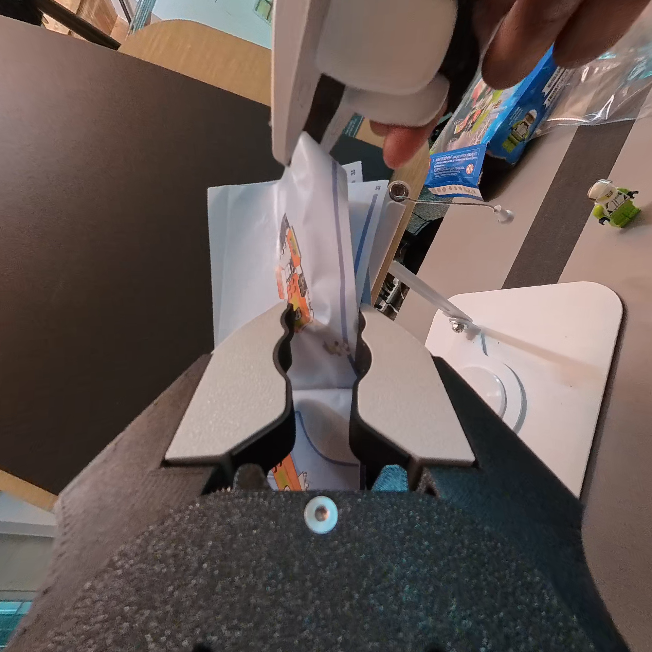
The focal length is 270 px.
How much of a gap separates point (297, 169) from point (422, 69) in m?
0.057

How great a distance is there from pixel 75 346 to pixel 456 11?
0.820 feet

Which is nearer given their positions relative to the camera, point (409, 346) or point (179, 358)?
point (409, 346)

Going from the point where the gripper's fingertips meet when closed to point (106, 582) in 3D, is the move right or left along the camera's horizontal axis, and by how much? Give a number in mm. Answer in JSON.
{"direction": "left", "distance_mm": 31}

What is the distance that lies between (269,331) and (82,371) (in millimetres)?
160

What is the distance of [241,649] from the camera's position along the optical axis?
0.036 metres

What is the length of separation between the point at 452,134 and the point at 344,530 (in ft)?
1.588

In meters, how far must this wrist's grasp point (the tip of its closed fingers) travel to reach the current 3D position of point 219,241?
0.088

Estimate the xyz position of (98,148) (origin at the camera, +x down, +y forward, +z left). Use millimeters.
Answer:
(-120, 185, 154)

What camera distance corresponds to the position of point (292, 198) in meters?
0.131

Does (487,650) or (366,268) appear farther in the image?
(366,268)

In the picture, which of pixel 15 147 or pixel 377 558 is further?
pixel 15 147

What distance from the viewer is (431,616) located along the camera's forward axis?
0.127 ft

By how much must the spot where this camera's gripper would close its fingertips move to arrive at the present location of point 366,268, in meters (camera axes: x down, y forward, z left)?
(-0.019, -0.012, -0.021)

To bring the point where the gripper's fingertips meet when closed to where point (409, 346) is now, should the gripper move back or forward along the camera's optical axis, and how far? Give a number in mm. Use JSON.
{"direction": "back", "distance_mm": 45}

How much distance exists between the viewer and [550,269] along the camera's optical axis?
0.241 meters

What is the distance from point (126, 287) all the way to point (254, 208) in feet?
0.323

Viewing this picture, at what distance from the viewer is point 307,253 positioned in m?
0.125

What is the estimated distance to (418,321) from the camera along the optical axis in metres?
0.367

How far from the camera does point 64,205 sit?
0.605 feet

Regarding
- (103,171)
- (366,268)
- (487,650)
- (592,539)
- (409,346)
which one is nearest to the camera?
(487,650)

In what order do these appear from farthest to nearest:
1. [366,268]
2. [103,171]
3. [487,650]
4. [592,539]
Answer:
[103,171], [592,539], [366,268], [487,650]

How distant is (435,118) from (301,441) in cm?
16.4

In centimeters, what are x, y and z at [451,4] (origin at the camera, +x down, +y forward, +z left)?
(-9.4, 8.0, -3.7)

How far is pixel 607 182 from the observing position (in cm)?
19.0

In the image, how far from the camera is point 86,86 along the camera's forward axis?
0.626 ft

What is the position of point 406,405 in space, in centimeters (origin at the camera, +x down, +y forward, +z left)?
(2.2, 7.5, -2.2)
